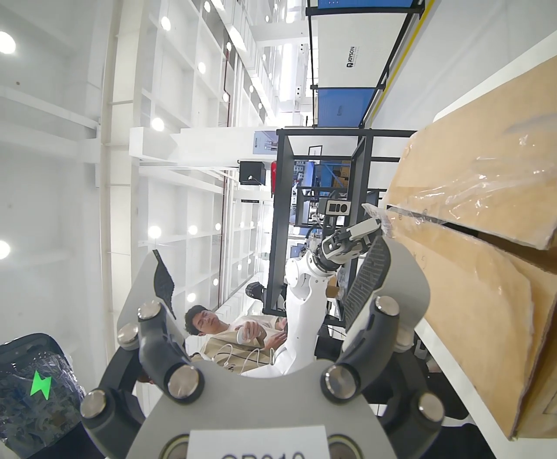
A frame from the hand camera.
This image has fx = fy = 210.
Comparing how far the spot at (343, 143) and the spot at (480, 307) are from the camera, the nearer is the spot at (480, 307).
Comparing how far the spot at (300, 145) and the spot at (120, 87) are from the camera, the nearer is the spot at (120, 87).
Comparing how far the spot at (126, 271) and the spot at (340, 252) are from the camera, the nearer is the spot at (340, 252).
The spot at (479, 131) lies at roughly 0.16m from the camera.
As the crow flies, the spot at (343, 143) to the spot at (340, 252) is 4.30m.
The estimated distance from the spot at (480, 307) to the spot at (120, 87) is 3.89m.
